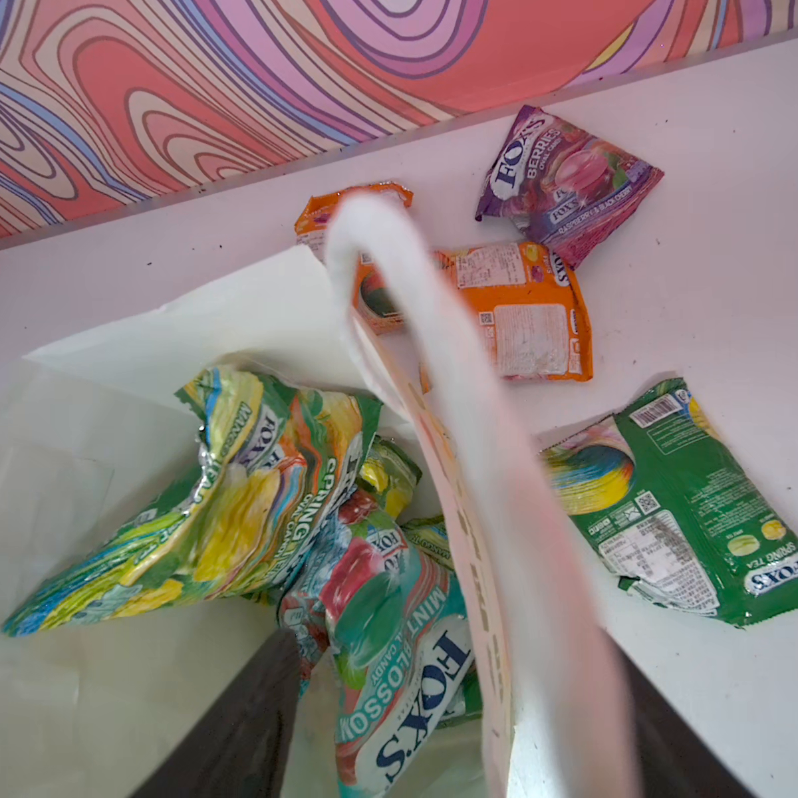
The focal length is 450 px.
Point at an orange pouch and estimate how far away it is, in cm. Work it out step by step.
Pixel: (515, 280)
Endpoints: (493, 244), (566, 379)
Apparent span = √((566 - 493)² + (379 - 244)²) = 153 px
Actual span ≈ 13.2 cm
Distance = focal length × actual span / apparent span = 450 × 13.2 / 153 = 38.8 cm
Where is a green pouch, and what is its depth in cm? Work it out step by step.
Pixel: (665, 505)
Endpoints: (618, 576), (747, 478)
Apparent span = √((747 - 618)² + (576 - 478)²) = 162 px
Actual span ≈ 11.2 cm
Distance = focal length × actual span / apparent span = 450 × 11.2 / 162 = 31.1 cm
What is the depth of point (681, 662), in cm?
31.0
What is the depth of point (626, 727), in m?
0.070
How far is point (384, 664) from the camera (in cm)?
21.6
